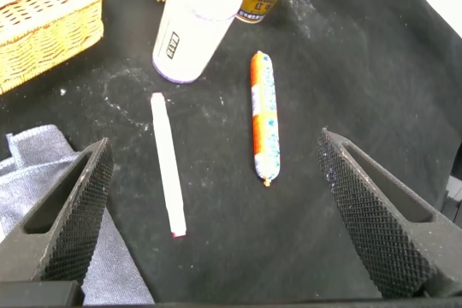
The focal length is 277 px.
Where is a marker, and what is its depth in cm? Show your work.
Location: (167, 162)
Edges: (156, 92), (179, 236)
Size in the image = √((179 − 156)² + (236 − 92)²) = 146 px
Actual size ≈ 15.6 cm
Distance from the camera = focal length × actual size ÷ size in the image = 277 × 15.6 ÷ 146 = 29.6 cm
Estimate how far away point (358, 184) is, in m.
0.09
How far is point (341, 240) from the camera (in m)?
0.33
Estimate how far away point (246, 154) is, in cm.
32.5
